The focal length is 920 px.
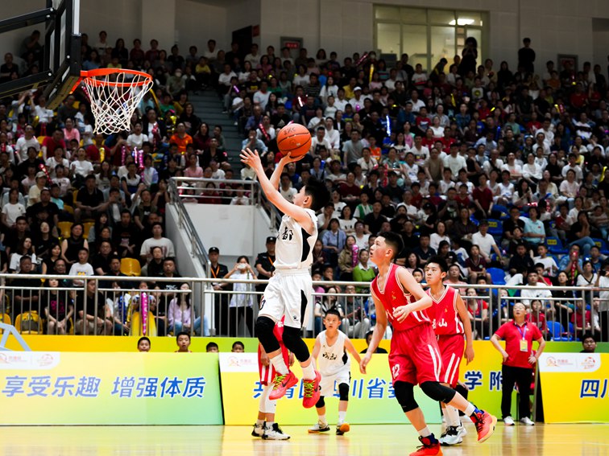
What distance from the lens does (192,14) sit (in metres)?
28.7

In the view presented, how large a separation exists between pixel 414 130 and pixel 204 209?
755 centimetres

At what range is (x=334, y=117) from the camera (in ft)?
76.6

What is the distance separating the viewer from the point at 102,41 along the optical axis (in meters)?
24.5

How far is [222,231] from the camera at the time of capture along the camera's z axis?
1870 centimetres

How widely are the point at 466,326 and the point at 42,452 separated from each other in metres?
4.82

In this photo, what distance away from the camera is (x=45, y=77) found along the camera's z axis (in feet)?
26.7

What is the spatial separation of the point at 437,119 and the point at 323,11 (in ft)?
22.3

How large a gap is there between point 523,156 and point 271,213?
8.83 meters

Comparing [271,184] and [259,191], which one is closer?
[271,184]

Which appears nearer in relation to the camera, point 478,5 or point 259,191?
point 259,191

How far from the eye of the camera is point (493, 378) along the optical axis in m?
15.0

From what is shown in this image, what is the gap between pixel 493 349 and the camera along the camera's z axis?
49.3 ft

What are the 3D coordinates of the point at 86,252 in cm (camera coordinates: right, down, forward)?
(-360, 41, 1526)

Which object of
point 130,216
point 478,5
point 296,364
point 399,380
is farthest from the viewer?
point 478,5

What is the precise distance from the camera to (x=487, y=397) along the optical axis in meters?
14.9

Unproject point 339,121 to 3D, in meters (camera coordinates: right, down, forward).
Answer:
(0.88, -2.66, 23.10)

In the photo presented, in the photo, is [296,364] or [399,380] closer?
[399,380]

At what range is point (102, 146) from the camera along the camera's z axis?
1988cm

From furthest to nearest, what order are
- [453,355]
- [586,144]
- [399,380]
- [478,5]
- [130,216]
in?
[478,5]
[586,144]
[130,216]
[453,355]
[399,380]

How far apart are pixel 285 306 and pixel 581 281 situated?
10004 mm

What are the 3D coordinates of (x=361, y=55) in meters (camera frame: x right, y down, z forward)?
(1.74, -5.28, 28.30)

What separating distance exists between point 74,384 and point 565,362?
7.66m
